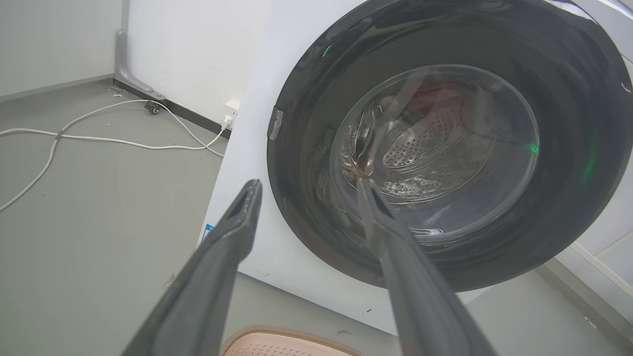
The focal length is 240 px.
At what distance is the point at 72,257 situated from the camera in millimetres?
502

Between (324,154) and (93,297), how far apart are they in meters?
0.54

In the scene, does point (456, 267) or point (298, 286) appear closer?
point (456, 267)

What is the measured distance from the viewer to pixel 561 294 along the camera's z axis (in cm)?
118.0

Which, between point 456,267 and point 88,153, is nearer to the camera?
point 456,267

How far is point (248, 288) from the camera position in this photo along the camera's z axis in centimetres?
61.2

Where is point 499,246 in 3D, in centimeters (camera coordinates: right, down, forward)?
(31.1, 12.7, 39.9)

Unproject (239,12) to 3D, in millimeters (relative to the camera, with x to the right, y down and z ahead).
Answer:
(-253, -537, 804)

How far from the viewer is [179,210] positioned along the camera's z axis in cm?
71.1

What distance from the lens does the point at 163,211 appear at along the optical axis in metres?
0.69

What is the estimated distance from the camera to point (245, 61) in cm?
89.2

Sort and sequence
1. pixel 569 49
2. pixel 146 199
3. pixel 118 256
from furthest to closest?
pixel 146 199
pixel 118 256
pixel 569 49

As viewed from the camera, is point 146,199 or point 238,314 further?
point 146,199

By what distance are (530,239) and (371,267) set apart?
0.26m

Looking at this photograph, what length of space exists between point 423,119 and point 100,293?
706 mm

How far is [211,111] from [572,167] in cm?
111.8

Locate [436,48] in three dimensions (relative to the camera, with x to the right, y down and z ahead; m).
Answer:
(0.152, -0.154, 0.297)

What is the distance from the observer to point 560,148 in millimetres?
316

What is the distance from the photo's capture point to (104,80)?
1.02 meters

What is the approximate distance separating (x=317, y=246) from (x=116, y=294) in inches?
16.95

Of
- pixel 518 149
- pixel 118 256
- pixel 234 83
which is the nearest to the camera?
pixel 518 149

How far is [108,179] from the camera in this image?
69.2 centimetres

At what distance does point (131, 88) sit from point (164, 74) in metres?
0.19
